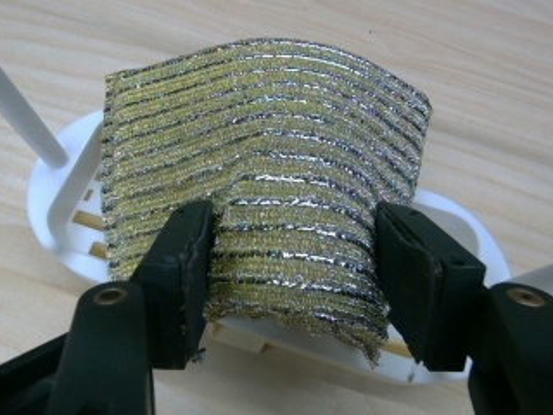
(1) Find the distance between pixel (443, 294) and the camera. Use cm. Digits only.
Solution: 7.1
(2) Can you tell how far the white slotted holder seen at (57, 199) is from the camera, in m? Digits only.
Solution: 0.123
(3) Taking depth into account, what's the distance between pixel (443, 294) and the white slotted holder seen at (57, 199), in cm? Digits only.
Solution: 11.9
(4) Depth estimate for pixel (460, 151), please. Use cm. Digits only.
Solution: 18.6
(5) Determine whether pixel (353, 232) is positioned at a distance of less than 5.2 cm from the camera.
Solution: no
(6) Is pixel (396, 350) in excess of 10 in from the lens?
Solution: no
